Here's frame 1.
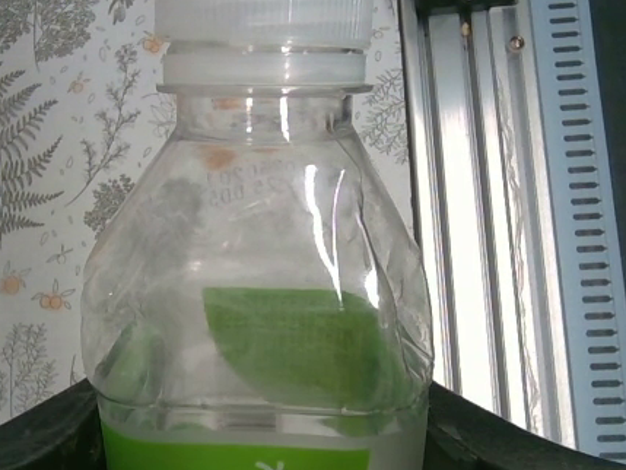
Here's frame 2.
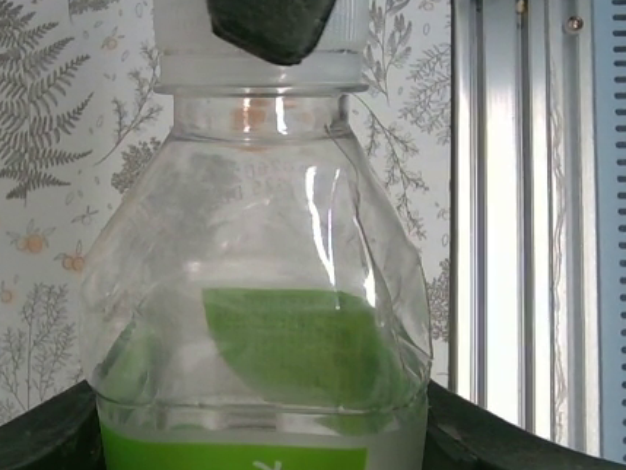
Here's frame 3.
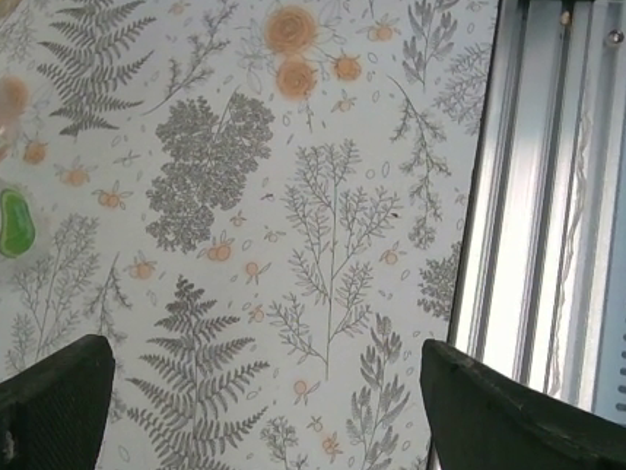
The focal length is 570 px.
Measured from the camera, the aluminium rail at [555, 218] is 399mm away.
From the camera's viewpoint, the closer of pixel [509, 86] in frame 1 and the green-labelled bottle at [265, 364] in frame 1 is the green-labelled bottle at [265, 364] in frame 1.
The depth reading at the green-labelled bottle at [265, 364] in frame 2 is 79mm.
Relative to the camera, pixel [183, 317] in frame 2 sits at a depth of 80mm.
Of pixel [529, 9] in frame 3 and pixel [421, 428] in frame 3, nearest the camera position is pixel [421, 428] in frame 3.
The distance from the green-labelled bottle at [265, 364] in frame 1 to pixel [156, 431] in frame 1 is 19mm.
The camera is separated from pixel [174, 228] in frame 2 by 85mm.
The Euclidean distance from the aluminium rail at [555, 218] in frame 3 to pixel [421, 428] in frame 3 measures 166mm.
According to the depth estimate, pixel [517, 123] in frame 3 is 418mm from the camera.
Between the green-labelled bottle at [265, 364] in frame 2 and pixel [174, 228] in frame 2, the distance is 24mm.
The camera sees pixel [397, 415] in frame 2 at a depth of 83mm.
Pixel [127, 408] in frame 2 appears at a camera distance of 80mm.
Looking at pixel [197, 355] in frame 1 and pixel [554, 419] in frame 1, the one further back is pixel [554, 419] in frame 1.
